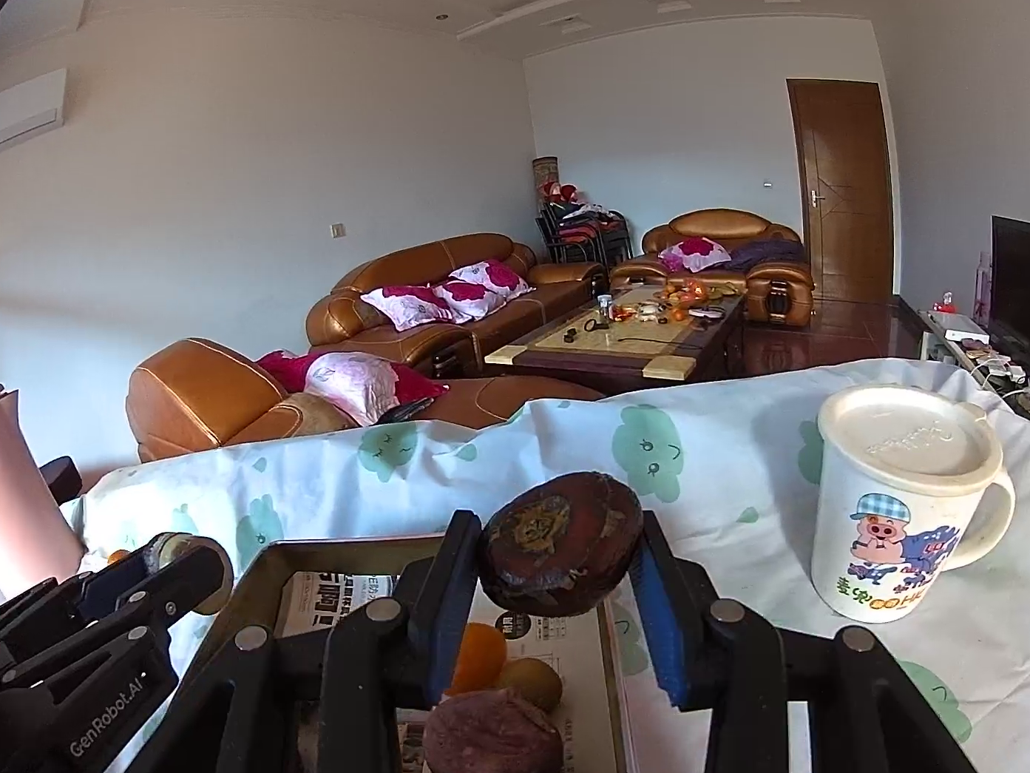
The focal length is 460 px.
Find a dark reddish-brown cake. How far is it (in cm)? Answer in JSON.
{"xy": [560, 543], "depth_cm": 9.9}
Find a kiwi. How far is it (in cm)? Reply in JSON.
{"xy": [529, 681], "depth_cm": 16.4}
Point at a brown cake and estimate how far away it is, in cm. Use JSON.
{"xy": [495, 738], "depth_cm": 11.7}
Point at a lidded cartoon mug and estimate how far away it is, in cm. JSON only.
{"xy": [908, 503], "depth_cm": 13.5}
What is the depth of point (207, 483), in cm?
29.1
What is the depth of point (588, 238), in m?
3.813
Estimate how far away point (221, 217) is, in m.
1.842
